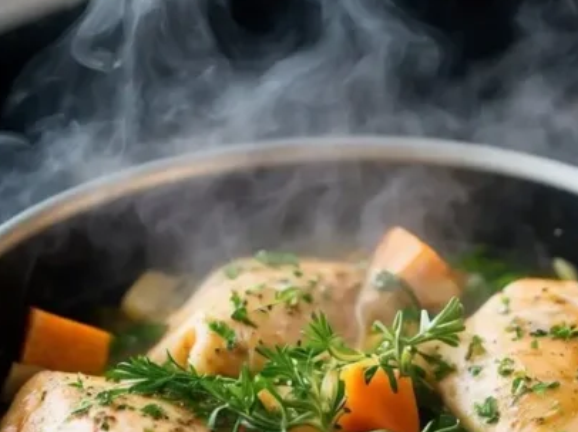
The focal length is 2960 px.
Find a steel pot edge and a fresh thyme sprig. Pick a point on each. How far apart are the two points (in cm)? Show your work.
Steel pot edge: at (358, 151), depth ≈ 85.7 cm
Fresh thyme sprig: at (308, 395), depth ≈ 81.4 cm
Gap across the image ≈ 7.2 cm
Depth gap = 85.7 - 81.4 = 4.3 cm
Straight-line distance = √(gap across the image² + depth gap²) = √(7.2² + 4.3²) = 8.4 cm
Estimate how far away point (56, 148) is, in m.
1.09
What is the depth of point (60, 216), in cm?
84.1
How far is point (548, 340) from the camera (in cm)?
84.2
